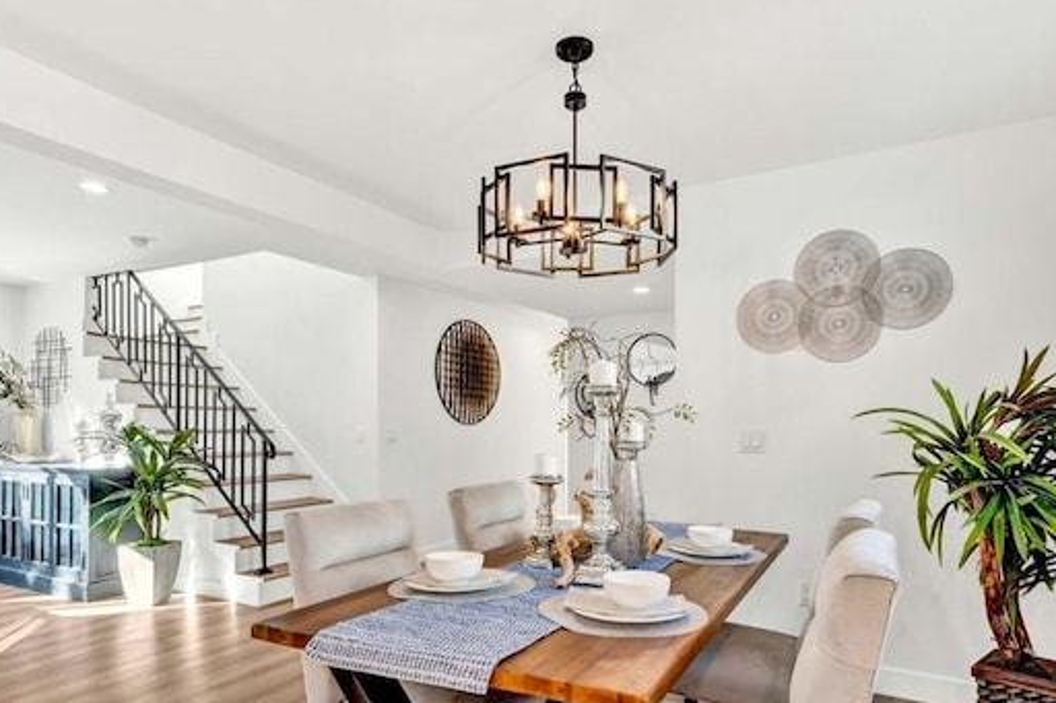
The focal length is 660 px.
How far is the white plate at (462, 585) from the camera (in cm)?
172.9
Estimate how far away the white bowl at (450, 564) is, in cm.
172.6
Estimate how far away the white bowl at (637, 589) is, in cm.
148.8
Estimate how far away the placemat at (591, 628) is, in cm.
145.2
